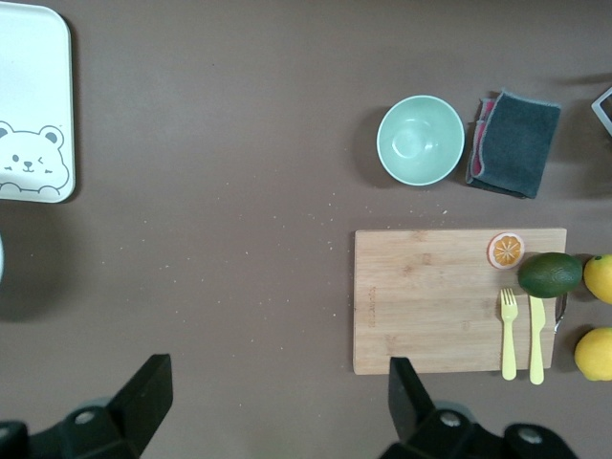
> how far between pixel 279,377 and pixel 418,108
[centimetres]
47.2 centimetres
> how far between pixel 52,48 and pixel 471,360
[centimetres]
79.0 centimetres
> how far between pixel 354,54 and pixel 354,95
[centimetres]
5.6 centimetres
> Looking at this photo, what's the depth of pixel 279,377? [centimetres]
61.6 centimetres
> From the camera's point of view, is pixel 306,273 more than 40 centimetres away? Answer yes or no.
yes
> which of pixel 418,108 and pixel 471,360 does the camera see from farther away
pixel 471,360
